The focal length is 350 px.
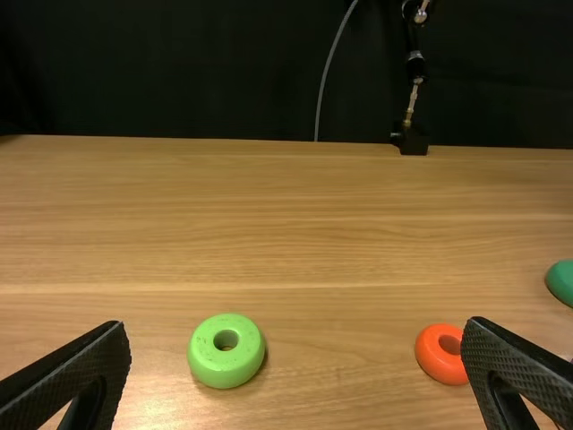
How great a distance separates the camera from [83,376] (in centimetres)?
6.5

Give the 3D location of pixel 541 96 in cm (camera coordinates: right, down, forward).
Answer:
(50.7, -23.6, 69.8)

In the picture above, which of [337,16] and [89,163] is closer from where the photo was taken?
[89,163]

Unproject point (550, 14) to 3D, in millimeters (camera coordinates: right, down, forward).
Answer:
(466, -355, 621)

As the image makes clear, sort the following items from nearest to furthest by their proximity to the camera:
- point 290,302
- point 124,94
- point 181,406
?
point 181,406, point 290,302, point 124,94

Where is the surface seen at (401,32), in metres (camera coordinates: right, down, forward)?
(0.198, -0.319, 0.614)

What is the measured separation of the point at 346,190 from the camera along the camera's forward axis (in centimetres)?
46.8

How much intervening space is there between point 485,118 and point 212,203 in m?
0.609

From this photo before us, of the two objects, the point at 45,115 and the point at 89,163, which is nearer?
the point at 89,163

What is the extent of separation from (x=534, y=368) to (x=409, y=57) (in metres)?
0.612

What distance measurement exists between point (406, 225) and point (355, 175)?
0.131 m

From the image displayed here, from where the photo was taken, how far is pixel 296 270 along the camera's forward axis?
330 mm

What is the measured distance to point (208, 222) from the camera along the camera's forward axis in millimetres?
387

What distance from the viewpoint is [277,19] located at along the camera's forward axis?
0.595 meters

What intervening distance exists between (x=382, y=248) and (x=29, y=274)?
331mm

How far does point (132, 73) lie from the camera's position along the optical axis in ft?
2.037

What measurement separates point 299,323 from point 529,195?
414 millimetres

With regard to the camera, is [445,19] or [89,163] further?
[445,19]

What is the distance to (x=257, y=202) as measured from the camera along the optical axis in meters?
0.427

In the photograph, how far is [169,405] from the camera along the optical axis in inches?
8.52

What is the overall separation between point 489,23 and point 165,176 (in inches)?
24.57

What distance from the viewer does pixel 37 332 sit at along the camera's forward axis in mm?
254

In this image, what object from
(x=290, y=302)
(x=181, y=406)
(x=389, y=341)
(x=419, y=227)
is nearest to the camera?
(x=181, y=406)
